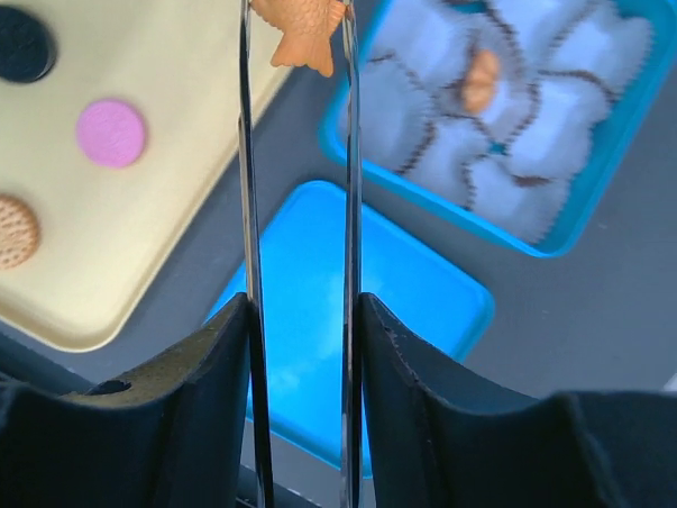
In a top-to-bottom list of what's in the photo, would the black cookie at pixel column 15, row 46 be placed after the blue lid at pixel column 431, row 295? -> no
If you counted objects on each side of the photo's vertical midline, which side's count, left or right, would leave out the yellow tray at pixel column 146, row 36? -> right
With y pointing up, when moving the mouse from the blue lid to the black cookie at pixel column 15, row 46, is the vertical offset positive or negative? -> positive
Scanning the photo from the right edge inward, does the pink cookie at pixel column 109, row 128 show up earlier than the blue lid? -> no
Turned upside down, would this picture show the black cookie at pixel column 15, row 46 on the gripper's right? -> yes
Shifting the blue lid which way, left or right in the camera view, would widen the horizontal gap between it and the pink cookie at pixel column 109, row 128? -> right
